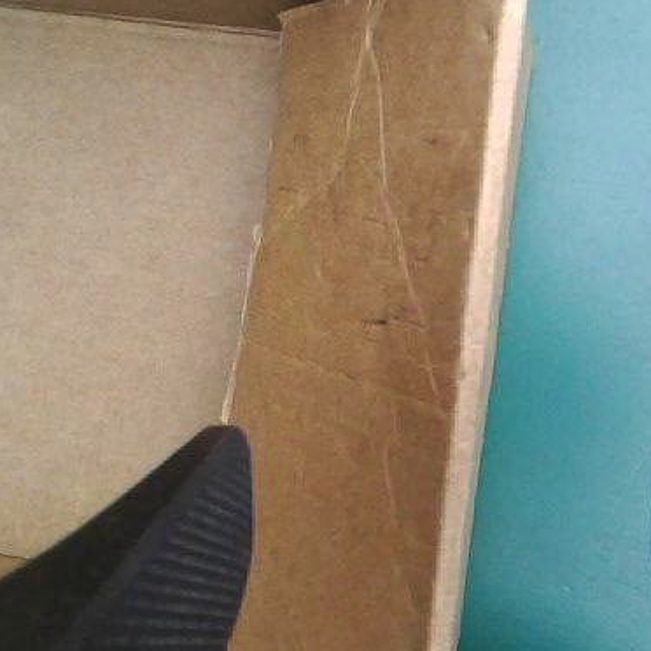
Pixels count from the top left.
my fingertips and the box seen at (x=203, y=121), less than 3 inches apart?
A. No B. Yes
A.

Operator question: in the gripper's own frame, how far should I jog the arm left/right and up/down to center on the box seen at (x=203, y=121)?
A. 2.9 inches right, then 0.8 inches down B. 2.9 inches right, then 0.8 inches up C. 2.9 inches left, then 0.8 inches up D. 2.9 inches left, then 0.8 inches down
C.

